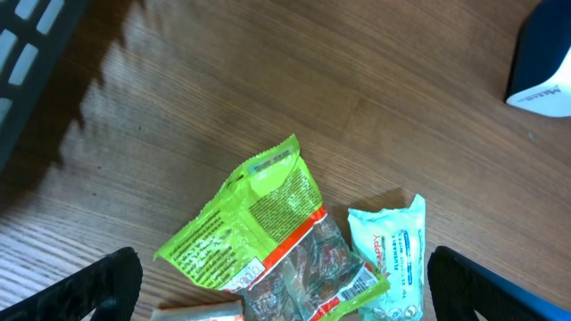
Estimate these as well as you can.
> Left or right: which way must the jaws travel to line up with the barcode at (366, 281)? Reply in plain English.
My answer: right.
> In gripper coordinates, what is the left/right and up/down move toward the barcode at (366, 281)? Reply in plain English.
The gripper should go 7.1 cm right and 13.6 cm down.
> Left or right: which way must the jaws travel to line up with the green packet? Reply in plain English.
My answer: left.
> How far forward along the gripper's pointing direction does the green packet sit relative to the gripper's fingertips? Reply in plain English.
About 10.1 cm.
